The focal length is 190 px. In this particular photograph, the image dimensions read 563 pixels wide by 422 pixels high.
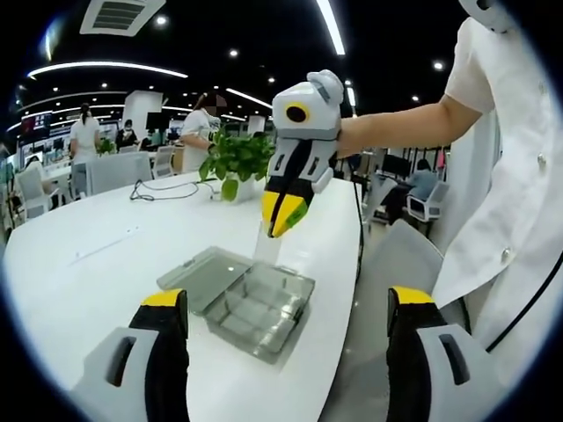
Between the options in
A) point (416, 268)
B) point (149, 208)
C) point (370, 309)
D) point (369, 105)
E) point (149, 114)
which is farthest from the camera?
point (369, 105)

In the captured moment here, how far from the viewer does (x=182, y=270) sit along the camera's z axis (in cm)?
29.1

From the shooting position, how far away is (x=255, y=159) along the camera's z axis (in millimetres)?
689

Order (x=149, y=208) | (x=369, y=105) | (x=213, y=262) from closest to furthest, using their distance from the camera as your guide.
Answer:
(x=213, y=262) < (x=149, y=208) < (x=369, y=105)

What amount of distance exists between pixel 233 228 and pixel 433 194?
2.38 m

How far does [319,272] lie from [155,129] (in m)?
3.92

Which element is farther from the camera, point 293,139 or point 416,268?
point 416,268

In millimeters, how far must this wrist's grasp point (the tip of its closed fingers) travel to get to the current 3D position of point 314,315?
208

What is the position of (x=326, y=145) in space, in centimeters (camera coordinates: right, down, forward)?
(4.7, -7.5, 20.3)

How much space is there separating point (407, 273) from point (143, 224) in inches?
27.01

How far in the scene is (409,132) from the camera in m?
0.24

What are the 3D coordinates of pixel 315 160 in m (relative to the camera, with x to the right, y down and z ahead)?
(0.033, -0.056, 0.202)

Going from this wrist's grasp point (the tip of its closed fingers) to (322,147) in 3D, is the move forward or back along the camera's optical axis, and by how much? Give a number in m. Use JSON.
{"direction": "forward", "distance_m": 0.088}

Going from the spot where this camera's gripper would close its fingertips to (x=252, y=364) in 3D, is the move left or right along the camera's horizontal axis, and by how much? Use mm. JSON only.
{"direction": "left", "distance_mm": 48}

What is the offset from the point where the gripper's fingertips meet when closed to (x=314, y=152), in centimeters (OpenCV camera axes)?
(2.9, -12.5, 9.0)

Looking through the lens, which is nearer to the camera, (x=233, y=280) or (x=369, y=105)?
(x=233, y=280)

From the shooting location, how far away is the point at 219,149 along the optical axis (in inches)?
27.73

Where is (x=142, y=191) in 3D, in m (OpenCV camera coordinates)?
(-0.715, -0.094, 0.724)

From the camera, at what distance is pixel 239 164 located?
0.68 meters

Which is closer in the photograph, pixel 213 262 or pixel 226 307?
pixel 226 307

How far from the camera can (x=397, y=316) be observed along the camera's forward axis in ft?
0.23

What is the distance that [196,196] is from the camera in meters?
0.76

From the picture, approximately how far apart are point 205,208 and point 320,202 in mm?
548

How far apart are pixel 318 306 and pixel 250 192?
600 mm

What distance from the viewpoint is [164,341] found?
0.149 feet

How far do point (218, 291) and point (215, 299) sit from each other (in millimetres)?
29

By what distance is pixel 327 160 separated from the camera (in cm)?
19.6
